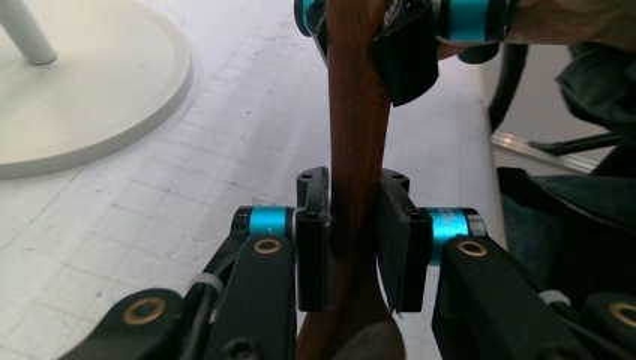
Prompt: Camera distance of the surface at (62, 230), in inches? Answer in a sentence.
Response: From the viewpoint of this photo, the surface at (62, 230) is 7.0 in away.

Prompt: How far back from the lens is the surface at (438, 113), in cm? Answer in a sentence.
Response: From the viewpoint of this photo, the surface at (438, 113) is 29.6 cm away.

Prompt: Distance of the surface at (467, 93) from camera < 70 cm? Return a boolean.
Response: True

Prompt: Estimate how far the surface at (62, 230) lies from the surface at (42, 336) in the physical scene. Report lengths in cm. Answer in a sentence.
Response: A straight line from the surface at (42, 336) to the surface at (62, 230) would be 5.6 cm long.

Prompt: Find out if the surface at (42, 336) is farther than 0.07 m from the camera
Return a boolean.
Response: True

